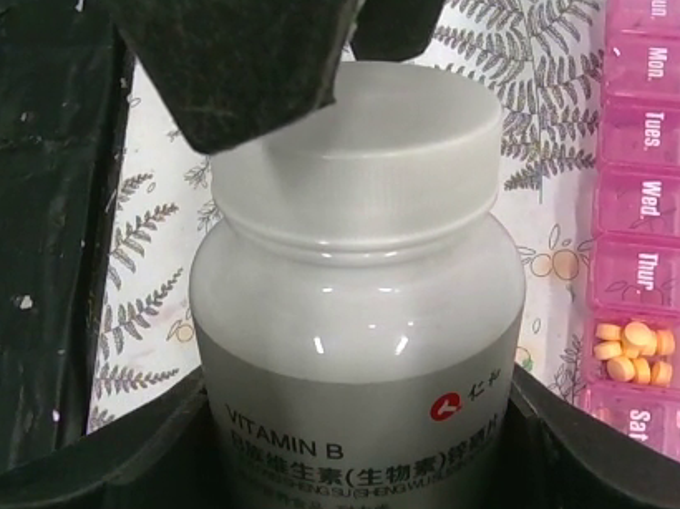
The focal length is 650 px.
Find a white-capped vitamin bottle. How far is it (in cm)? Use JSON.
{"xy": [359, 272], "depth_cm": 8.0}
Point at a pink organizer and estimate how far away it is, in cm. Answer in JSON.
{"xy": [639, 203], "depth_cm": 24.8}
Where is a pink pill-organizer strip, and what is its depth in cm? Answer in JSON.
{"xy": [657, 15], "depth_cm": 26.2}
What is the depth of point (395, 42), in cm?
11.7
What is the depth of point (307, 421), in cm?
8.5
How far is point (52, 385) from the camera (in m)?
0.28
